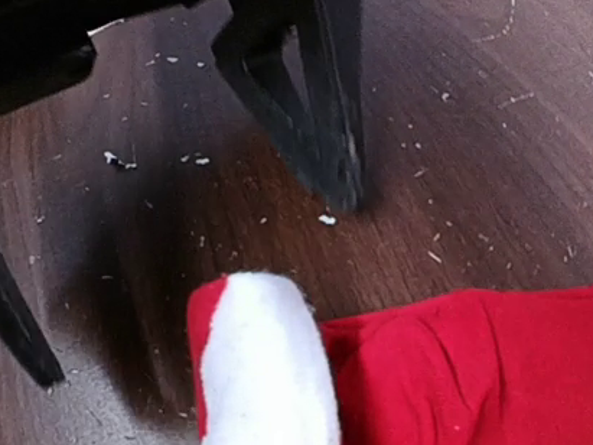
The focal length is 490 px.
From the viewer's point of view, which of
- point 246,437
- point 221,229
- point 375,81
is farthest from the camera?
point 375,81

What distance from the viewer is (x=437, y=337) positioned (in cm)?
11.5

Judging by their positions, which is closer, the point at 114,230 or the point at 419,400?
the point at 419,400

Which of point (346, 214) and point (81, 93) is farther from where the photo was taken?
point (81, 93)

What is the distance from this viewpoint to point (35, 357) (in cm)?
8.7

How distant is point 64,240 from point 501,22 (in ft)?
0.66

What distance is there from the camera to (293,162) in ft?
0.50

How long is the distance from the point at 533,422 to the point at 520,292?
3.9 centimetres

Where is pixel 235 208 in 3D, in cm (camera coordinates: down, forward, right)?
(-0.4, 15.5, -1.9)

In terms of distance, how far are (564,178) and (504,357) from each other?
0.07 metres

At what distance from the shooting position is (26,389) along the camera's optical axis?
128 millimetres

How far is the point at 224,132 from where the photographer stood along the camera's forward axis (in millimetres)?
175

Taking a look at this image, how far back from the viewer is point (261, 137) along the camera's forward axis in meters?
0.17

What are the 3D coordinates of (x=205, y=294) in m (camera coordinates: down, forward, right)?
(0.015, 0.104, -0.020)

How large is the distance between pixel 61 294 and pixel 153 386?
0.05 m

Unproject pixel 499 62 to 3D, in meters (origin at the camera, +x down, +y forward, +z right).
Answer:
(-0.066, 0.181, 0.082)

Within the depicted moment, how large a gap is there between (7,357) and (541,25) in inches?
9.91

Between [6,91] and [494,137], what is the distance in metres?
0.15

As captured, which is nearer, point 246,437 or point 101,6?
point 246,437

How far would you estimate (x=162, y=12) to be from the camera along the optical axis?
23.2 centimetres

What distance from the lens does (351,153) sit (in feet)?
0.42

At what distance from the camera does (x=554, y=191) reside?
145 mm

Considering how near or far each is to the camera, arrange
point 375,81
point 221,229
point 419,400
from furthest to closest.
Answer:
point 375,81
point 221,229
point 419,400
